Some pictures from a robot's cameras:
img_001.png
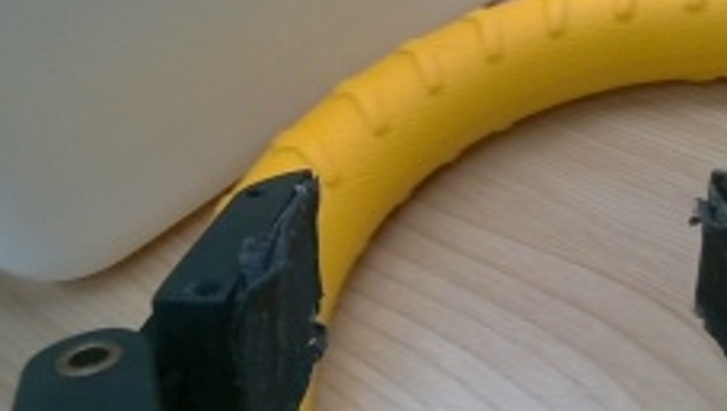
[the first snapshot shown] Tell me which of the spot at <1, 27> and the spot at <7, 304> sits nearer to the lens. the spot at <1, 27>
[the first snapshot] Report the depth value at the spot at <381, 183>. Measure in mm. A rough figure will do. roughly 217 mm
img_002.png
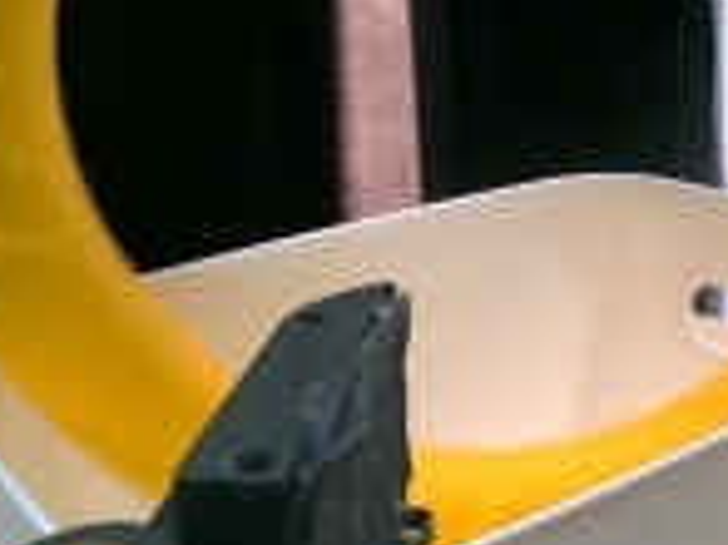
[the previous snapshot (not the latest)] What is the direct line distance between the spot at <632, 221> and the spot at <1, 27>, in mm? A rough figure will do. roughly 183 mm
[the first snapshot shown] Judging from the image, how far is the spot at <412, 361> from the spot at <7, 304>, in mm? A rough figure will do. roughly 143 mm
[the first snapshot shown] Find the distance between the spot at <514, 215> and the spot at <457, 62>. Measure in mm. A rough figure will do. roughly 54 mm
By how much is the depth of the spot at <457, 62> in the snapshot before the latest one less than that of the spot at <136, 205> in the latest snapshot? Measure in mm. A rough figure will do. 1220 mm
